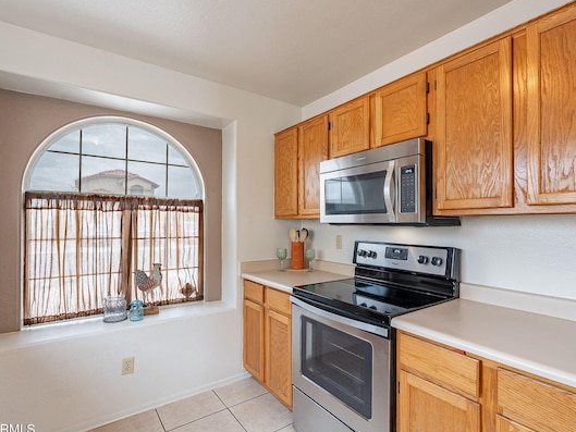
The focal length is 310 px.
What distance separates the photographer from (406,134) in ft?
5.68

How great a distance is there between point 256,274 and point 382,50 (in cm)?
190

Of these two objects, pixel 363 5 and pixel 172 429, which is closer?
pixel 363 5

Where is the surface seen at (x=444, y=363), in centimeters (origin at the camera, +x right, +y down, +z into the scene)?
(62, 59, 119)

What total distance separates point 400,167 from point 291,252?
4.98 ft

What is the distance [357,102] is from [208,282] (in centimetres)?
197

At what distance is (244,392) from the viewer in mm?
2452

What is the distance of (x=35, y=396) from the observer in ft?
6.32

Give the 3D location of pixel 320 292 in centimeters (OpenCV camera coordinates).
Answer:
(20, 46, 186)

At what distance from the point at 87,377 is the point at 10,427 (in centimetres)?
40

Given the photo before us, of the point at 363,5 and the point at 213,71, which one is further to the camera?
the point at 213,71

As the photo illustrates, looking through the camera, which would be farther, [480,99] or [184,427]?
[184,427]

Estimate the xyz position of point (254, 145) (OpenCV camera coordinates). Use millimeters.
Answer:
(-296, -634, 2810)

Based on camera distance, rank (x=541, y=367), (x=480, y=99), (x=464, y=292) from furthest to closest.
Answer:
(x=464, y=292)
(x=480, y=99)
(x=541, y=367)

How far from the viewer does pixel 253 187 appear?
2786 mm

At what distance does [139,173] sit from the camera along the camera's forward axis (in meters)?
2.59

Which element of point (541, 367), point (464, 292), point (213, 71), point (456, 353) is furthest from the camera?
point (213, 71)

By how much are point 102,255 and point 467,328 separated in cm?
244

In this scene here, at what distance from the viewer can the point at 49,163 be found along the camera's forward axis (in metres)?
2.28

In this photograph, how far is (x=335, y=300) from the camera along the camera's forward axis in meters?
1.66

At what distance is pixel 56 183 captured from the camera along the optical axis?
7.55ft

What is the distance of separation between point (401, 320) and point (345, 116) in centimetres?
140

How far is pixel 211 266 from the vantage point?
287 cm
